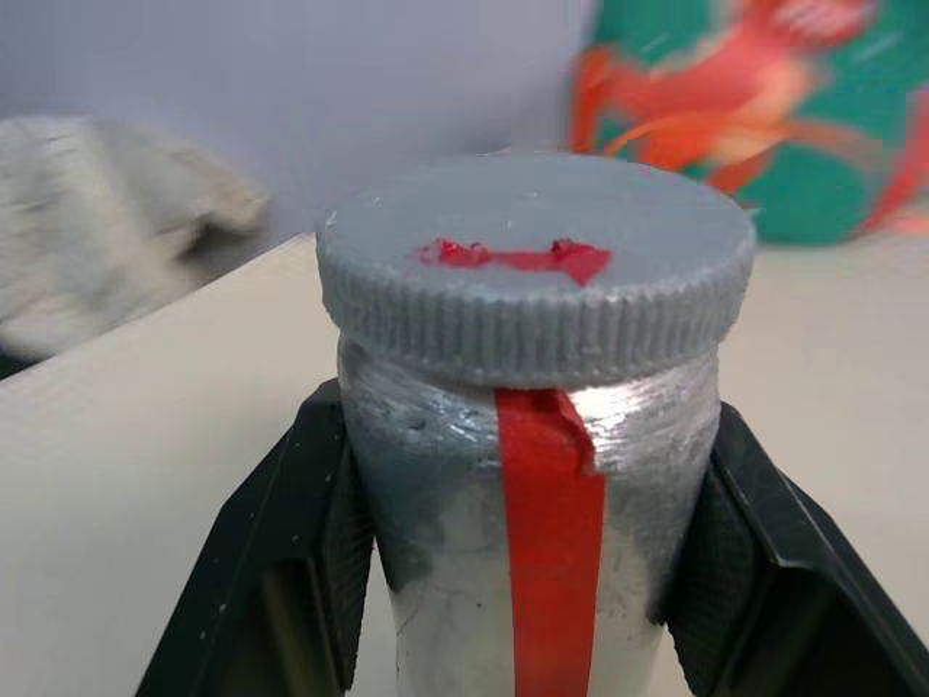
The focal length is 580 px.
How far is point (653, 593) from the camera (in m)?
0.07
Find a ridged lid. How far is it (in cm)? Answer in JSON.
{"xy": [466, 333], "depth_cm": 5.3}
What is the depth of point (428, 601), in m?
0.07
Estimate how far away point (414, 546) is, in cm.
6.7
